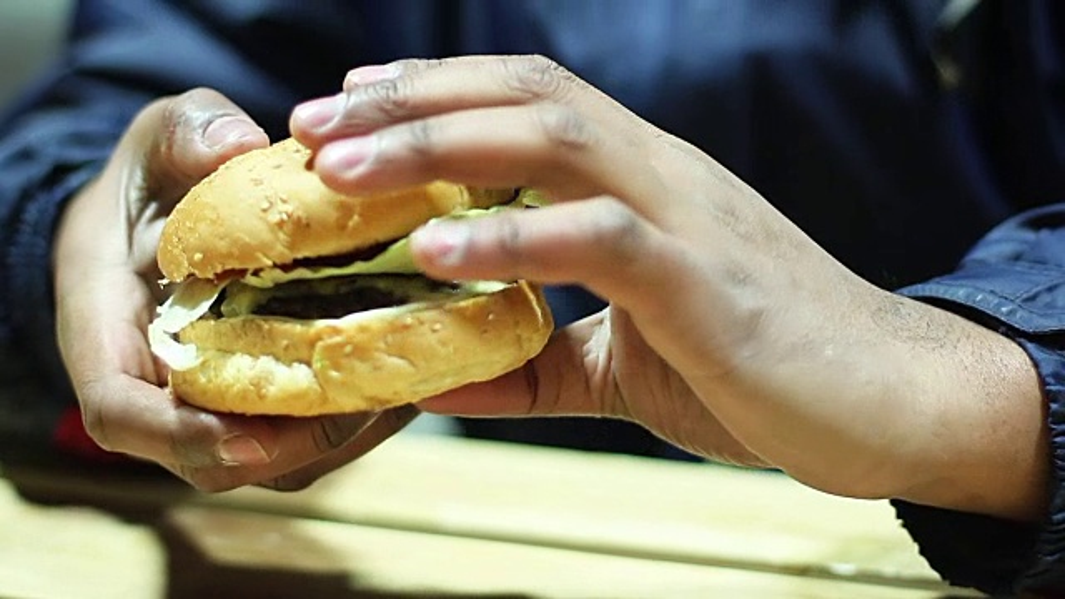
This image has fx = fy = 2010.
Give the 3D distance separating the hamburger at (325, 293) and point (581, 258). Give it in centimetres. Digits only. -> 10.8
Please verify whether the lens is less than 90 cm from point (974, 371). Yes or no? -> Yes.
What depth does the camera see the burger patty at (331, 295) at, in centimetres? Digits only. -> 55.3
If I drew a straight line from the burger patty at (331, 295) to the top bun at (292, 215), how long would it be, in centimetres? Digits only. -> 4.0
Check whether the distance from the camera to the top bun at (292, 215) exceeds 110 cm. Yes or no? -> No.
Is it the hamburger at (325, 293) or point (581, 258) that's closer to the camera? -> point (581, 258)
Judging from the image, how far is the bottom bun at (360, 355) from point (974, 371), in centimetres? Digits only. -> 17.0
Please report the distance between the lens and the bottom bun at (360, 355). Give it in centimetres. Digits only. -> 51.9
